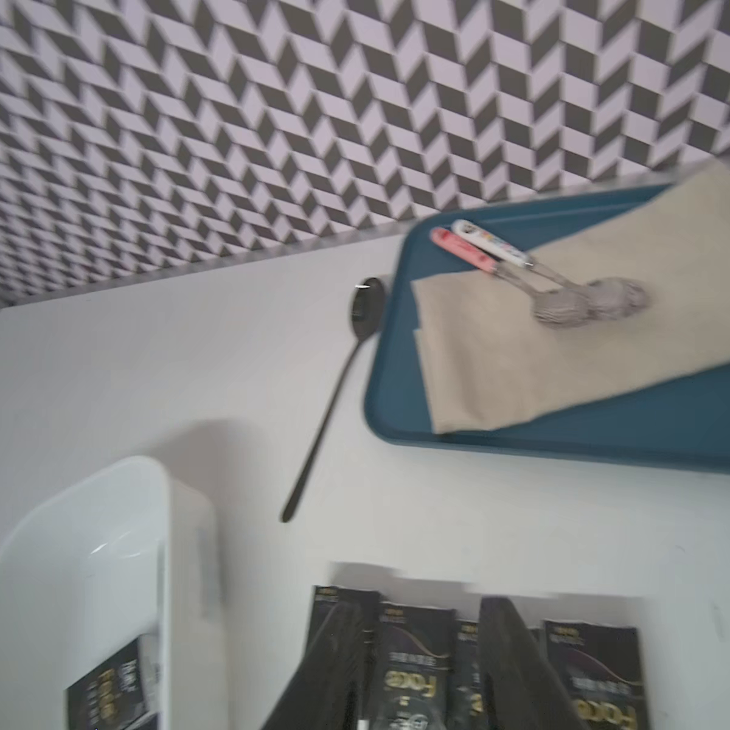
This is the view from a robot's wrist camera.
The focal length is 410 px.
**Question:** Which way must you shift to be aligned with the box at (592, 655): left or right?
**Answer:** right

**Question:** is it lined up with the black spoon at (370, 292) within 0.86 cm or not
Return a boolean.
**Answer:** False

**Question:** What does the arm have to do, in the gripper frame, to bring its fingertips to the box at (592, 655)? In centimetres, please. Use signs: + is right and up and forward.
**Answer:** [9.8, -11.4, 6.0]

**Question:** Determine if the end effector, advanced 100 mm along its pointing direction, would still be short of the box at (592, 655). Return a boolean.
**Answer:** False

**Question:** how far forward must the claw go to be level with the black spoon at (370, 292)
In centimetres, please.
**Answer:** 29.2

